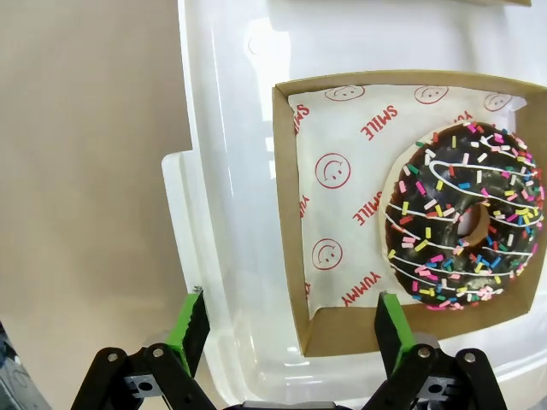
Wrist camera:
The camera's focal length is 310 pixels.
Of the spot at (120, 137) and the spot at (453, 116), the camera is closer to the spot at (453, 116).
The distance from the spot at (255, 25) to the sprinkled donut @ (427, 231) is 13 centimetres.
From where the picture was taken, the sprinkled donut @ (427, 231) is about 12 centimetres away.
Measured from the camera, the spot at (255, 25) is 14 centimetres away.
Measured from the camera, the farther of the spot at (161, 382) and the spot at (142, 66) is the spot at (142, 66).
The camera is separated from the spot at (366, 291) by 17 centimetres.
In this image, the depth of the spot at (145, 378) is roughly 9 centimetres.
